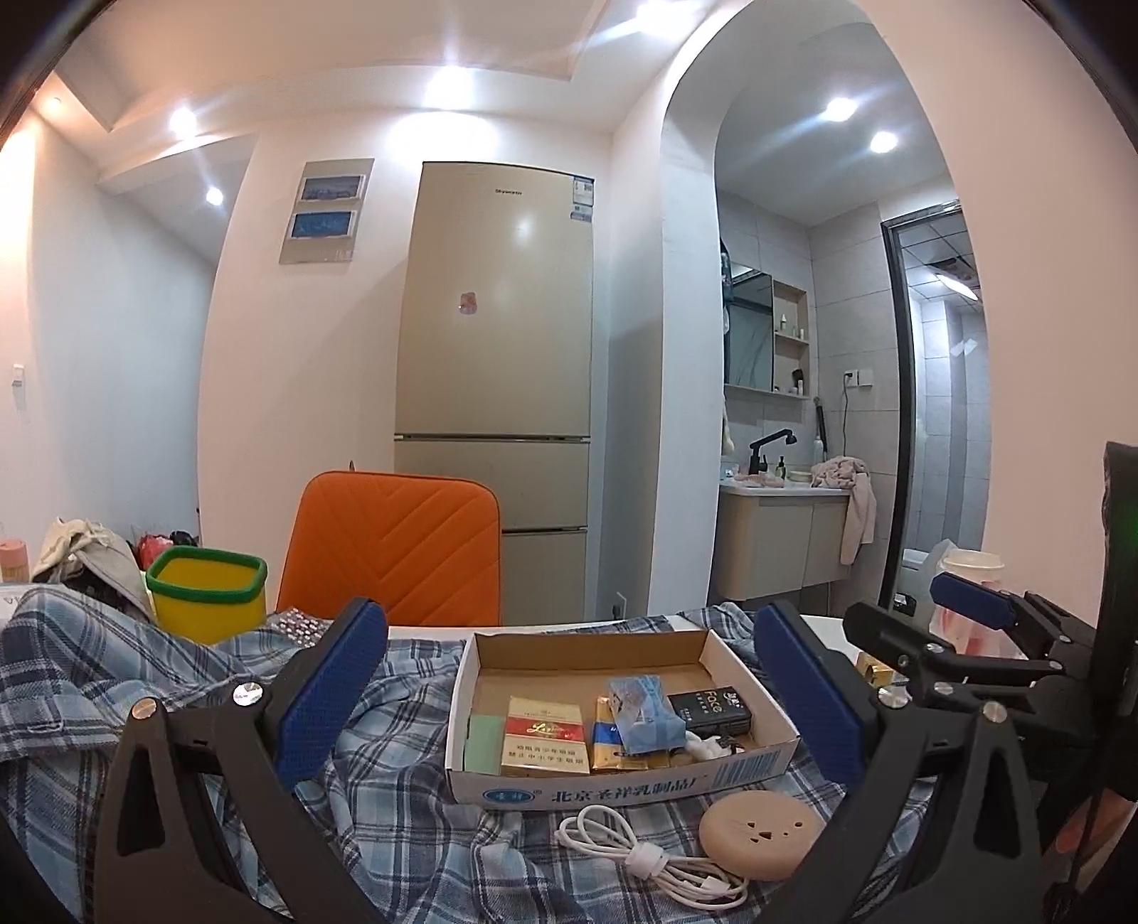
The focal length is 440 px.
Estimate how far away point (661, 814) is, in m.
0.214
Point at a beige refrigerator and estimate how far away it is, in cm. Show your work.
Pixel: (496, 325)
Edge pixels: (397, 393), (590, 393)
Apparent span = 590 - 397 = 193 px
Physical span ~ 50.7 cm
Distance from the camera = focal length * physical span / apparent span = 440 * 50.7 / 193 = 115.6 cm
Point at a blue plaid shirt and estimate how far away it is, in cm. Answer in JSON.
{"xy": [385, 822], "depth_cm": 18.7}
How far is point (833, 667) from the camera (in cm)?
7.4
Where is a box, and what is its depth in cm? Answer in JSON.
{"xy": [570, 665], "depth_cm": 39.3}
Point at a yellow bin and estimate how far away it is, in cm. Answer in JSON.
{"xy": [207, 595], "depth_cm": 29.2}
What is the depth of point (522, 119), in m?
1.499
